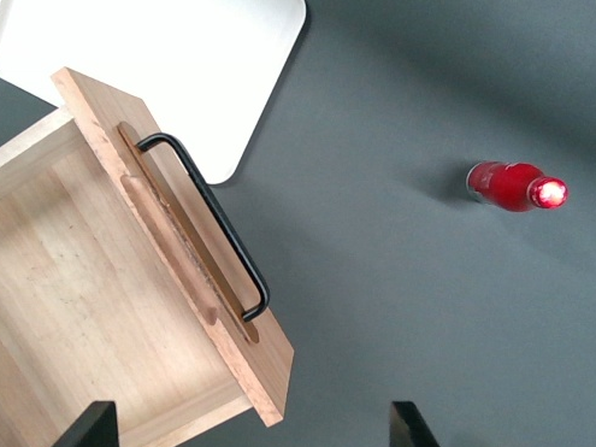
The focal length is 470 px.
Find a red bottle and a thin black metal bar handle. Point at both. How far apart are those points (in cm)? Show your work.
Red bottle: pixel (517, 187), depth ≈ 45.8 cm
Thin black metal bar handle: pixel (160, 136), depth ≈ 35.8 cm
Difference across the image ≈ 32.9 cm
Depth difference = 45.8 - 35.8 = 10.0 cm
Straight-line distance = √(difference across the image² + depth difference²) = √(32.9² + 10.0²) = 34.4 cm
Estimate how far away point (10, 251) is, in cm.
46.2
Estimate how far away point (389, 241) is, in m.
0.631
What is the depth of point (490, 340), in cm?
64.1
